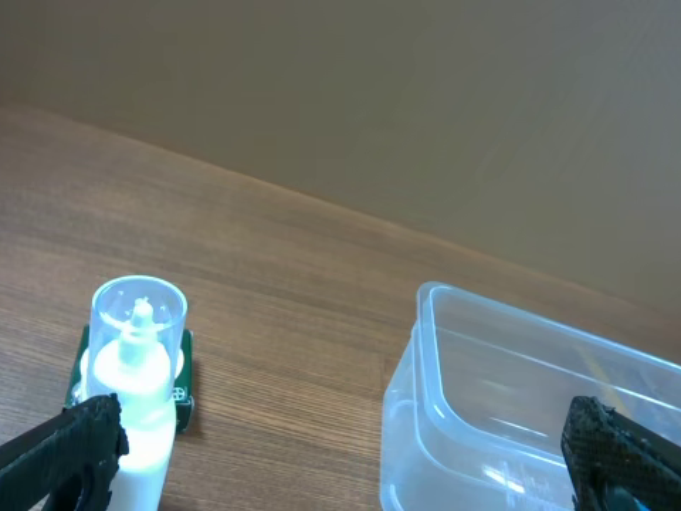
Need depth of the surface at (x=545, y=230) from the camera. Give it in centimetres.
62.7cm

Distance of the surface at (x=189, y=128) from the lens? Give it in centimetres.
58.2cm

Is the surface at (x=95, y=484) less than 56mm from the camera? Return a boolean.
false

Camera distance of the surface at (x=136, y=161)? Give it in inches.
21.5in

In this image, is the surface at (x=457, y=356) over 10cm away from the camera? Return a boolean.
true

